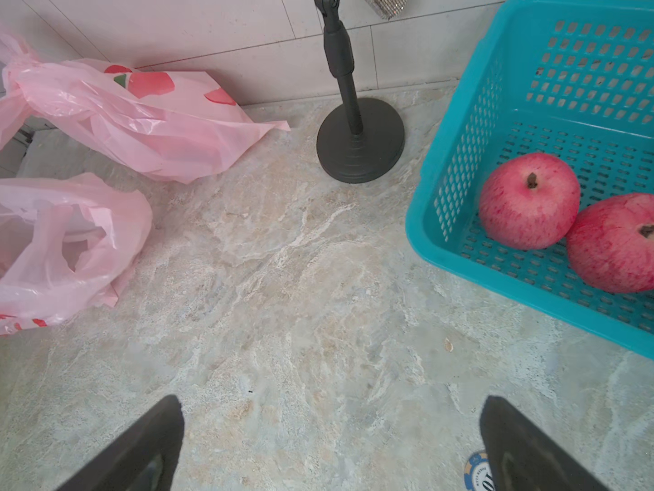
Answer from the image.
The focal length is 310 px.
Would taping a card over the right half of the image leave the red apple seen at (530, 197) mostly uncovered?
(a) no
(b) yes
(a)
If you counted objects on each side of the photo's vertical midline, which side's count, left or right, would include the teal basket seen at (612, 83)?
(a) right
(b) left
(a)
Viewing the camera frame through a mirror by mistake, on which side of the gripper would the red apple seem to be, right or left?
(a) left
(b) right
(a)
